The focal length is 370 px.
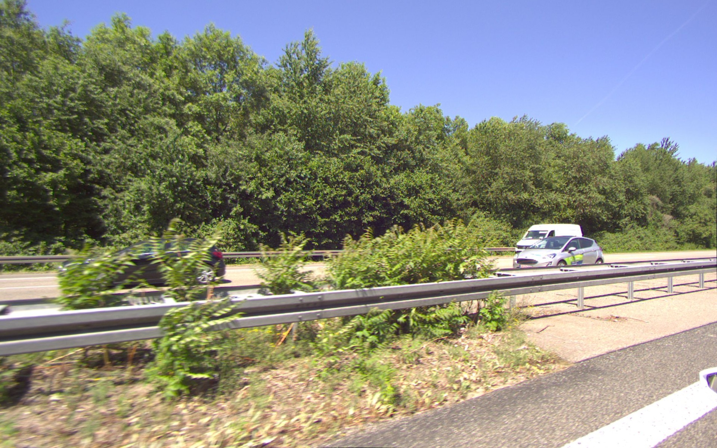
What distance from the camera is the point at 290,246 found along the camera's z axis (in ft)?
14.5

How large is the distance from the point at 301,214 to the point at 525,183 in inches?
1209

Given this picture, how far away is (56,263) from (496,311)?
5328mm

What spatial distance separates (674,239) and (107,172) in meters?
80.1

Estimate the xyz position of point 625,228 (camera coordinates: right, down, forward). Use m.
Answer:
(40.07, 0.29, 55.68)

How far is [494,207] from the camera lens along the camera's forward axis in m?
42.5

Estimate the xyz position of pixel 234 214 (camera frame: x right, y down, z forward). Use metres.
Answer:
(-8.61, -0.79, 24.98)

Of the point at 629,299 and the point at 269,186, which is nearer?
the point at 629,299

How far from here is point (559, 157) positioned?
171 ft

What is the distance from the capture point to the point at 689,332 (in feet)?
17.4

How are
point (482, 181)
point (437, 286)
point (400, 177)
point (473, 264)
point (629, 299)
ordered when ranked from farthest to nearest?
point (482, 181)
point (400, 177)
point (629, 299)
point (473, 264)
point (437, 286)

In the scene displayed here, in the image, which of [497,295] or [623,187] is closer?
[497,295]

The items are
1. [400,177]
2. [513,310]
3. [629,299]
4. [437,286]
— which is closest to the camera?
[437,286]

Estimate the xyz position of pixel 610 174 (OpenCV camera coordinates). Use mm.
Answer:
(36175, -7211, 53305)

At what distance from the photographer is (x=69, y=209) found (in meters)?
21.7

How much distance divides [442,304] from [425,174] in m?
31.6

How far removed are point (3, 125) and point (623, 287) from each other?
1148 inches

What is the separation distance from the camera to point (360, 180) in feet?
103

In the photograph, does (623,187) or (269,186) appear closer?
(269,186)

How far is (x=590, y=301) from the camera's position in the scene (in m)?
7.19

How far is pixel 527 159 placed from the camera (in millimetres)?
45690

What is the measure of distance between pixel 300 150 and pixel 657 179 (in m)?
61.8

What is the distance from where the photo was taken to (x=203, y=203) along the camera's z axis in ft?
83.4
